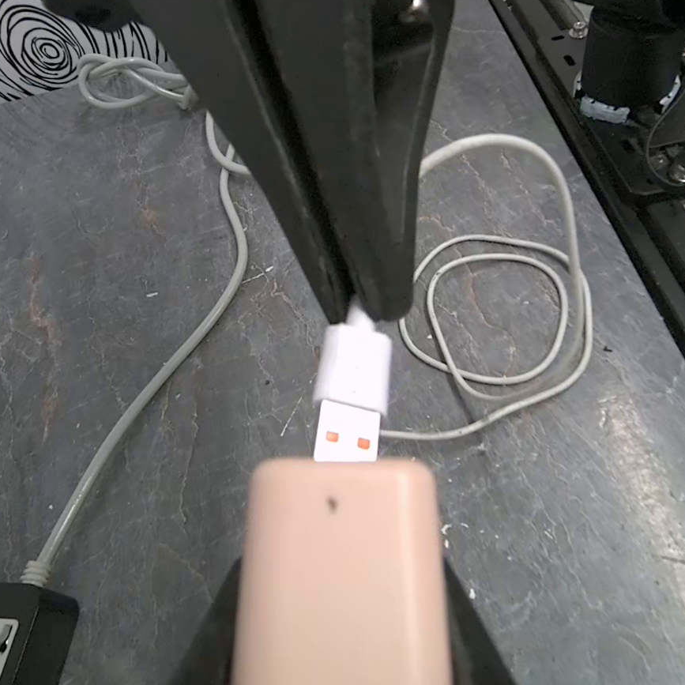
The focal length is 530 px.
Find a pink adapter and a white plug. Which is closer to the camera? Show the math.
Pink adapter: at (339, 581), depth ≈ 6.5 cm
White plug: at (355, 367), depth ≈ 10.3 cm
Compare the depths: 6.5 < 10.3
Answer: pink adapter
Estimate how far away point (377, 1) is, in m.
0.106
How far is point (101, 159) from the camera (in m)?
0.515
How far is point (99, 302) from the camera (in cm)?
39.5
